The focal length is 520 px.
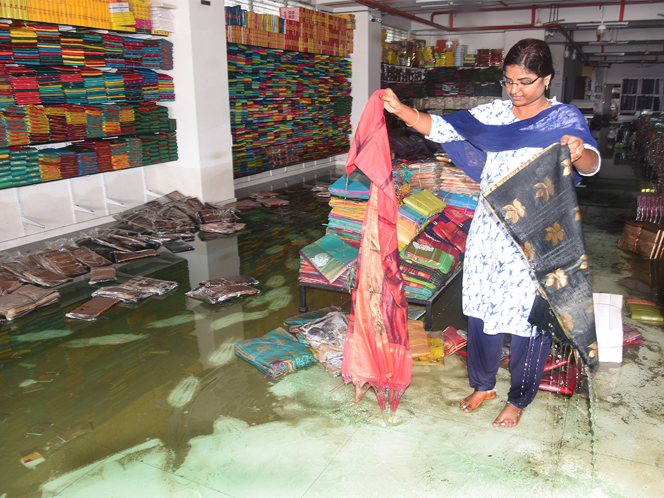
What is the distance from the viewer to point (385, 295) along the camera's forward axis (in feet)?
9.05

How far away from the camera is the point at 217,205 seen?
7625mm

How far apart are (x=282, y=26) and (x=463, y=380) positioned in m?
8.30

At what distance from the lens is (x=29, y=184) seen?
18.6 ft

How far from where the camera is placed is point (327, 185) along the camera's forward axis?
31.9ft

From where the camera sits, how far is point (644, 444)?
2.51 meters

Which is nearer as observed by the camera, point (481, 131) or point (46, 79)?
point (481, 131)

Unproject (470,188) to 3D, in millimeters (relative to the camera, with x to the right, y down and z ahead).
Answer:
(1280, -556, 4820)

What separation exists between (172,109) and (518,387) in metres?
6.33

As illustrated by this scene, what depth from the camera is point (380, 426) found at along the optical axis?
8.72 feet

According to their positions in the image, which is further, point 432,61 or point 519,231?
point 432,61

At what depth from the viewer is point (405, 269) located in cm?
381

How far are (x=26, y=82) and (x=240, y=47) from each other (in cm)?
407

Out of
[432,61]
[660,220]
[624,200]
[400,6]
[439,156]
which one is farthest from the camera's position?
[432,61]

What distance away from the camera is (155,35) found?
6910 mm

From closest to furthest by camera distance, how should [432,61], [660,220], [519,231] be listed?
[519,231] → [660,220] → [432,61]

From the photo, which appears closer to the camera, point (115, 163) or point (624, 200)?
point (115, 163)

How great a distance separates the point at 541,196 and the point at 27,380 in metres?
3.08

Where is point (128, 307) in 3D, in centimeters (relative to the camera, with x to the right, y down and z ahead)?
(-167, 48, 425)

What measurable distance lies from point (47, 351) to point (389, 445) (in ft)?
8.01

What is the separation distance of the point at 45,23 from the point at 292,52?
18.1 feet

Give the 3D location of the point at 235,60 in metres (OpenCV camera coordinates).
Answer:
(-1.59, -3.13, 8.62)

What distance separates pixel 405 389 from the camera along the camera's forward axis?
113 inches
